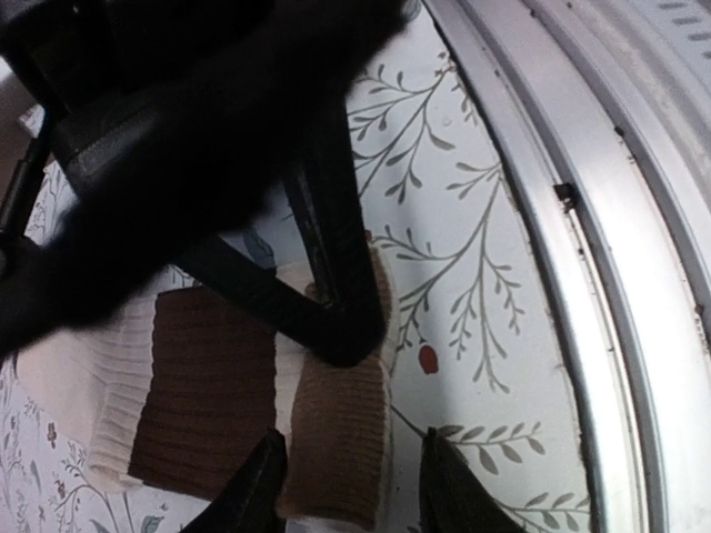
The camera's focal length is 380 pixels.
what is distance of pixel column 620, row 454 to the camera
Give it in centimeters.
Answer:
7.4 centimeters.
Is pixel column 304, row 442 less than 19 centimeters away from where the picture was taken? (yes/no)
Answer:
Yes.
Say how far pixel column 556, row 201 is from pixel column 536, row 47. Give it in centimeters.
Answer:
7.1 centimeters.
